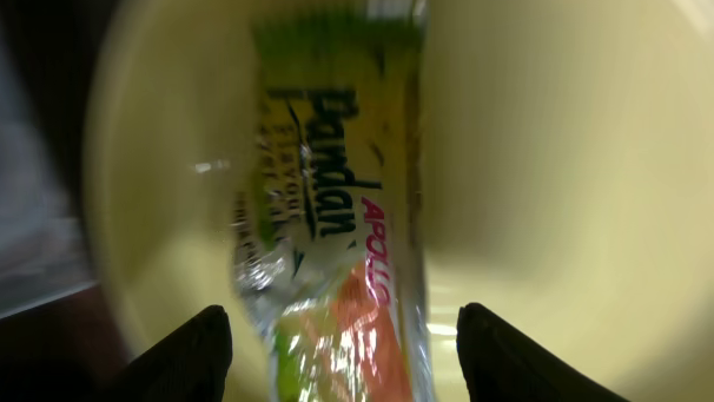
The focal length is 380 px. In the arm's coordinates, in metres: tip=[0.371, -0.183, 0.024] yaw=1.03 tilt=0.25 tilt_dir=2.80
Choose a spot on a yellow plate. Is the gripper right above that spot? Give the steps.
Yellow plate: at (568, 76)
Spot straight below the gripper: (336, 313)
Error right in the picture ≈ 0.058 m
Error up in the picture ≈ 0.062 m
Picture right, in the arm's axes = (cos(yaw), sin(yaw)) = (cos(1.03), sin(1.03)) = (0.515, 0.857)
Picture up, in the arm's axes = (-sin(yaw), cos(yaw)) = (-0.857, 0.515)
Move = error right * picture right + error up * picture up = 0.058 * (0.515, 0.857) + 0.062 * (-0.857, 0.515) = (-0.023, 0.082) m
Goal = tip + move = (0.371, -0.183) + (-0.023, 0.082) = (0.348, -0.101) m
Distance to move = sqrt((-0.023)^2 + 0.082^2) = 0.085 m
Lined up (within 0.02 m)? 0.085 >= 0.02, so no
